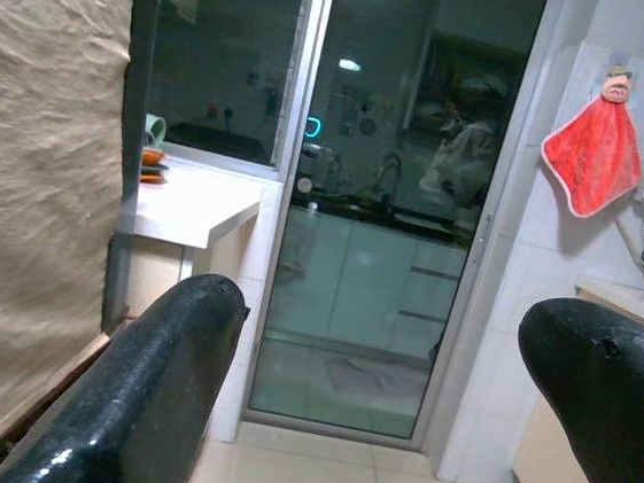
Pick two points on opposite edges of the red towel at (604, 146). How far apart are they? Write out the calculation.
Actual size ≈ 21.5 cm
Edge pixels: (575, 118), (638, 180)
Apparent size = sqrt((638 - 575)^2 + (180 - 118)^2) = 88 px
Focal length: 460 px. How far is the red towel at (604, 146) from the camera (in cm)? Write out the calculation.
Depth = focal length * actual size / apparent size = 460 * 21.5 / 88 = 112.4 cm
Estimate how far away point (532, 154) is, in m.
1.206
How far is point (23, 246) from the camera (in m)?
0.354
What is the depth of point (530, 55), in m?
1.206
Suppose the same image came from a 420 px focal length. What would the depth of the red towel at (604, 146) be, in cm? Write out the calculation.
Depth = focal length * actual size / apparent size = 420 * 21.5 / 88 = 102.6 cm
